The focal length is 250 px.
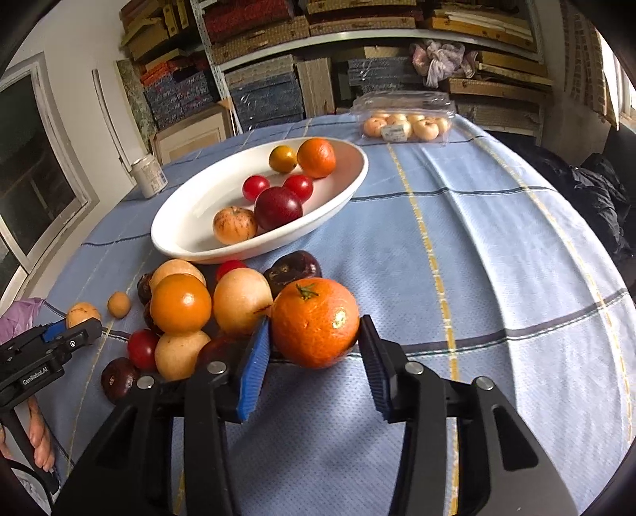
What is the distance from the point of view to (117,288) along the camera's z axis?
0.23 meters

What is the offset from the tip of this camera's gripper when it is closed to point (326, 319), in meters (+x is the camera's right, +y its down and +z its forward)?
(0.004, -0.011, -0.022)

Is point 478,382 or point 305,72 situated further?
point 305,72

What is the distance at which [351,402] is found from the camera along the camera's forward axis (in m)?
0.11

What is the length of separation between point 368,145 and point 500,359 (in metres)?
0.35

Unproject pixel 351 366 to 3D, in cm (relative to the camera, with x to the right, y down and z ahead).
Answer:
(2.1, 5.9, 12.8)

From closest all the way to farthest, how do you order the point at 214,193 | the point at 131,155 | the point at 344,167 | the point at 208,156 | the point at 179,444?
the point at 179,444
the point at 344,167
the point at 214,193
the point at 208,156
the point at 131,155

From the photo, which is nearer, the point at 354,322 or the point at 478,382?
the point at 478,382

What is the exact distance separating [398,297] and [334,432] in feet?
0.31

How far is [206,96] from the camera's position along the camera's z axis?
3.721ft

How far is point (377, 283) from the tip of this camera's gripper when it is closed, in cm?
6.2

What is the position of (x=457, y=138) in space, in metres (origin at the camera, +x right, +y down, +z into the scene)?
(0.246, -0.212, 0.328)

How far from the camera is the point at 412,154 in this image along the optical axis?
0.995 ft

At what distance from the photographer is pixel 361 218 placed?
0.22 m

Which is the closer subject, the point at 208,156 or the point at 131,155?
the point at 208,156

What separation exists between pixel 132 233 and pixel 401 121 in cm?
48.8

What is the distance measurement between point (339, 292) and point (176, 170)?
2.004 feet

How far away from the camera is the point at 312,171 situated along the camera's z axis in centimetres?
26.3

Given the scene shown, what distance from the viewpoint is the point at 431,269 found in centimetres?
16.5

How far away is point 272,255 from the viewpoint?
0.680ft

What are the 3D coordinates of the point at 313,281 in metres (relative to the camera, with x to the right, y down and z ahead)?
(0.000, 0.010, 0.121)

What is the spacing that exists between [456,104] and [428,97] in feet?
3.06

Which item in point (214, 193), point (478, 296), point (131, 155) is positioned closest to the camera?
point (478, 296)

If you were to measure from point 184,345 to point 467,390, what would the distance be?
5.89 inches

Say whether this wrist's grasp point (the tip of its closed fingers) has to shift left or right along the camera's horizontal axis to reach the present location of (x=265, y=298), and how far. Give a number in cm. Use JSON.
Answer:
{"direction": "left", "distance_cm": 3.0}

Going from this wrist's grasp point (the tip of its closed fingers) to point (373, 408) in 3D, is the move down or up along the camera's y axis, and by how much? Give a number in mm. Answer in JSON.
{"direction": "down", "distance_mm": 41}

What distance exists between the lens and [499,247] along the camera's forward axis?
0.16 metres
